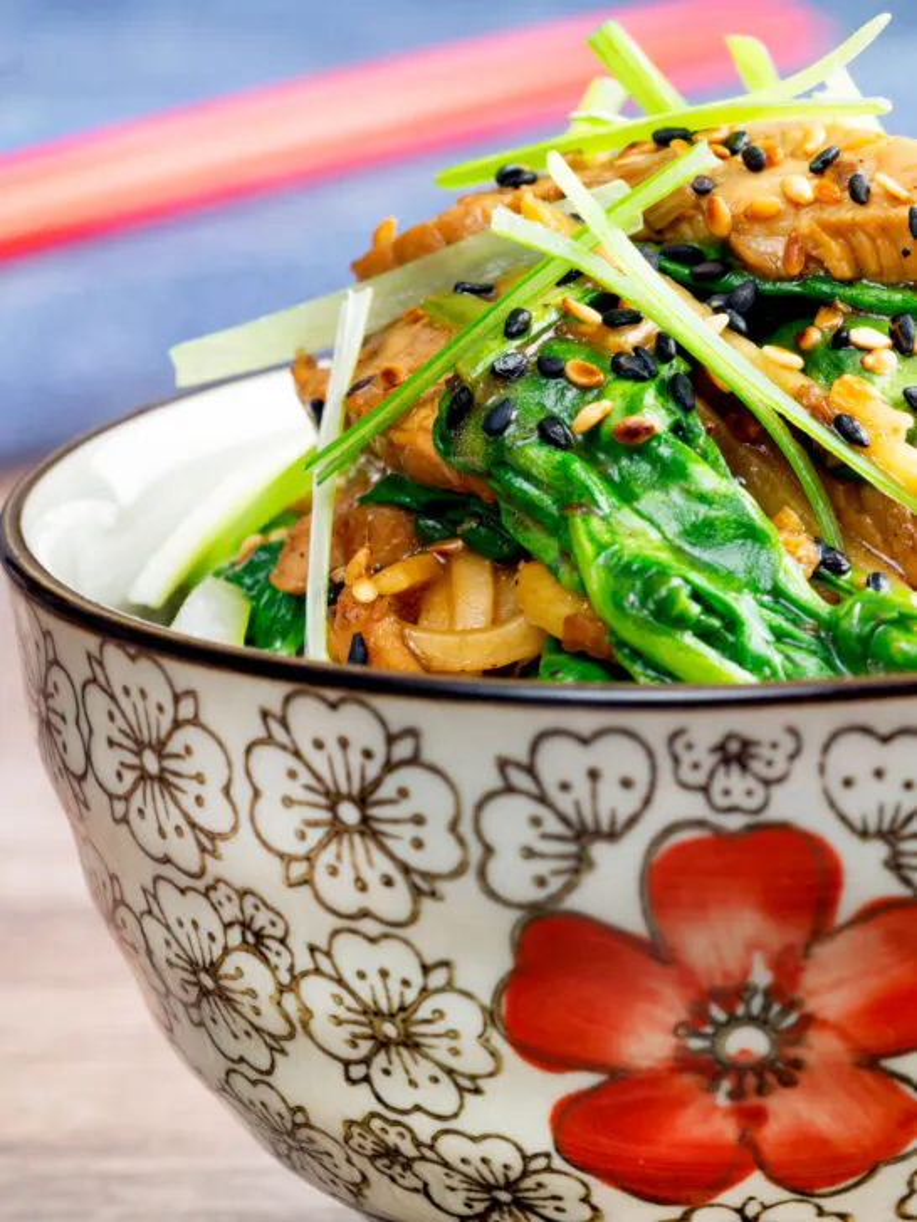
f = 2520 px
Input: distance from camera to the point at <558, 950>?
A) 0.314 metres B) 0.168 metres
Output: B
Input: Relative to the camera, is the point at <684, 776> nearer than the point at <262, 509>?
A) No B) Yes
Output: B
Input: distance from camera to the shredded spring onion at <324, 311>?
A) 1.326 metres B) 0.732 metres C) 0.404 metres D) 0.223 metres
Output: D
